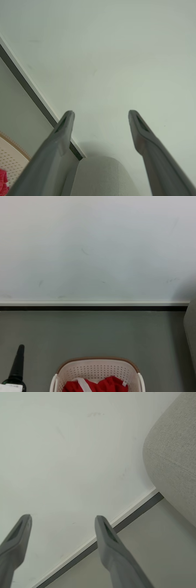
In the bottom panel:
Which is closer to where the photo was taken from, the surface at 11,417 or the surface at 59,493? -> Looks like the surface at 11,417.
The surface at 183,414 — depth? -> Close to 0.339 meters.
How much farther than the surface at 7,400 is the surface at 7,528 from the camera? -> Something like 0.185 meters.
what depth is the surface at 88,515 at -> Approximately 0.680 meters.
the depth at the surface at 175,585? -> 0.481 meters, roughly.
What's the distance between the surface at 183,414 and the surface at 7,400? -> Around 0.437 meters, point to point.
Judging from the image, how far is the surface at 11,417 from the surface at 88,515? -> Looks like 0.450 meters.
